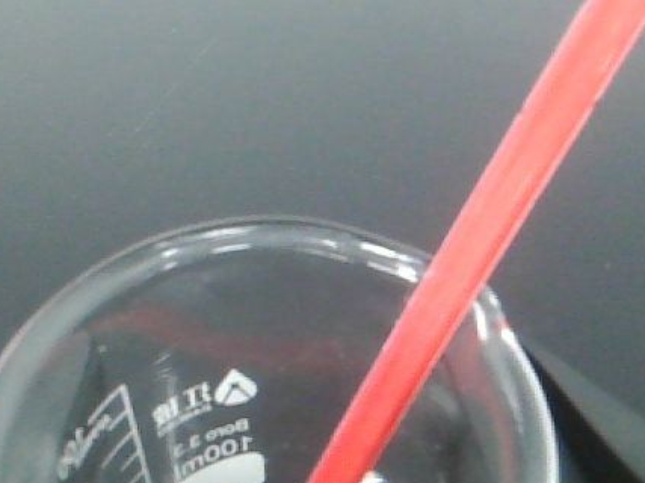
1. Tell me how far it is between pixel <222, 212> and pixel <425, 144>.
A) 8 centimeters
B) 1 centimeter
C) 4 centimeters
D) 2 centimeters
A
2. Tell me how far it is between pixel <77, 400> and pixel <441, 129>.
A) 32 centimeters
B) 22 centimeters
B
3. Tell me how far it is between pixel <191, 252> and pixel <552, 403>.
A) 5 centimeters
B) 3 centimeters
A
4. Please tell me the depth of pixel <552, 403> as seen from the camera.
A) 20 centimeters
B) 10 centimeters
B
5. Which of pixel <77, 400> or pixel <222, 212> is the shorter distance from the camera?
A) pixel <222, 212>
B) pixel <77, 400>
B
